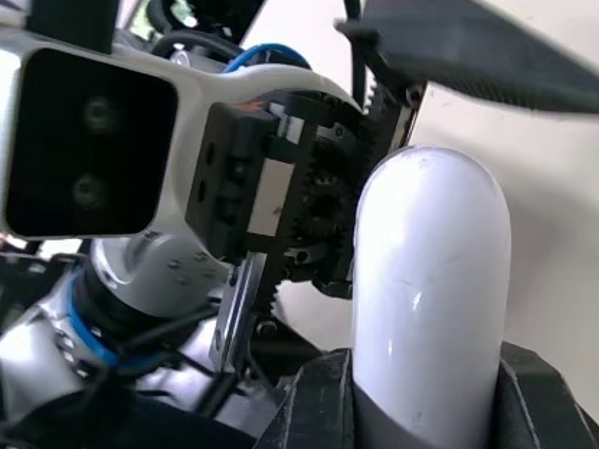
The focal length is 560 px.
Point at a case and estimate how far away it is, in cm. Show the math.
Pixel: (426, 305)
Opposite edges: (353, 323), (503, 328)
Size in pixels = √((503 - 353)² + (328 - 323)²) = 150 px
Physical size ≈ 2.1 cm
Depth = focal length · physical size / size in pixels = 560 · 2.1 / 150 = 7.8 cm
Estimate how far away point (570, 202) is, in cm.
21.2
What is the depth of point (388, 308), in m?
0.075
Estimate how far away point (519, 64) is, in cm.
10.2
